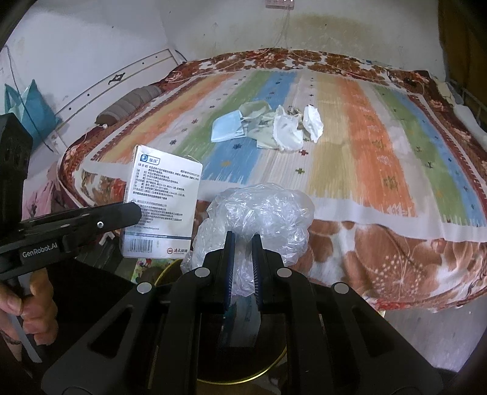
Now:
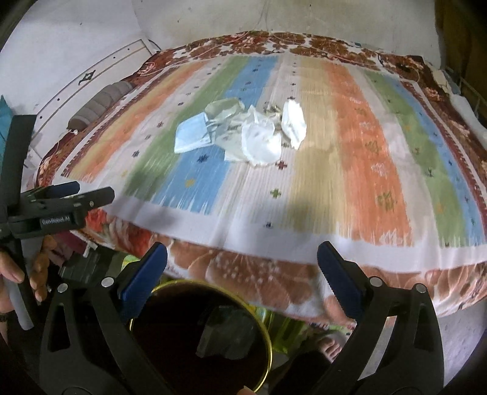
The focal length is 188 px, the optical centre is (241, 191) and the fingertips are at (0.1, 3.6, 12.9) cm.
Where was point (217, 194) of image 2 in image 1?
[252, 170]
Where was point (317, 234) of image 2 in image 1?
[335, 200]
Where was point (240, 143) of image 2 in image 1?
[271, 132]
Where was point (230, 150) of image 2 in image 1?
[261, 140]
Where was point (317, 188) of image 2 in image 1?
[333, 170]
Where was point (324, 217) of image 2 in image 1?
[339, 190]
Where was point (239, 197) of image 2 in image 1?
[270, 173]
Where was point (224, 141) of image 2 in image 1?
[256, 133]
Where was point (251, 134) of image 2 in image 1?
[281, 124]
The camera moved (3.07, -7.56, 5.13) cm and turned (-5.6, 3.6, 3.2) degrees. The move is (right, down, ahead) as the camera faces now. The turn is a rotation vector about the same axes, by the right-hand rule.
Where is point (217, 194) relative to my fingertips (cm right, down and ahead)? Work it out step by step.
In image 1: (252, 170)
Lens distortion: small
With the camera's turn undone = (252, 170) rotated by (5.6, -3.6, -3.2) degrees = (239, 151)
Disparity in y = 151 − 194 = -43 px
Pixels from centre = 151 − 191 = -40 px
Depth = (focal length × move down − pixels from centre × move ahead) ÷ disparity = (188 × (-7.56) − (-40) × 5.13) ÷ (-43) = (-1421.28 − (-205.2)) ÷ (-43) = -1216.08 ÷ (-43) = 28.3 cm
Right of the camera = (x − centre x) × depth ÷ focal length = (217 − 241) × 28.3 ÷ 188 = -3.6 cm
Down from the camera = (y − centre y) × depth ÷ focal length = (194 − 191) × 28.3 ÷ 188 = 0.5 cm
From the fingertips = (right, down, depth) − fingertips = (-3.6, 0.5, 28.3) − (0.1, 3.6, 12.9) = (-3.7, -3.1, 15.4) cm
Between the fingers? no
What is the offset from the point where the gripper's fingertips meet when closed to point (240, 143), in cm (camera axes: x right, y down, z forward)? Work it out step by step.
In image 1: (271, 132)
Lens distortion: small
With the camera's turn undone = (271, 132) rotated by (5.6, -3.6, -3.2) degrees = (256, 110)
Disparity in y = 110 − 143 = -33 px
Pixels from centre = 110 − 191 = -81 px
Depth = (focal length × move down − pixels from centre × move ahead) ÷ disparity = (188 × (-7.56) − (-81) × 5.13) ÷ (-33) = (-1421.28 − (-415.53)) ÷ (-33) = -1005.75 ÷ (-33) = 30.5 cm
Right of the camera ≈ -0.3 cm
Down from the camera ≈ -8.2 cm
From the fingertips = (right, down, depth) − fingertips = (-0.3, -8.2, 30.5) − (0.1, 3.6, 12.9) = (-0.4, -11.8, 17.6) cm
Between the fingers? no
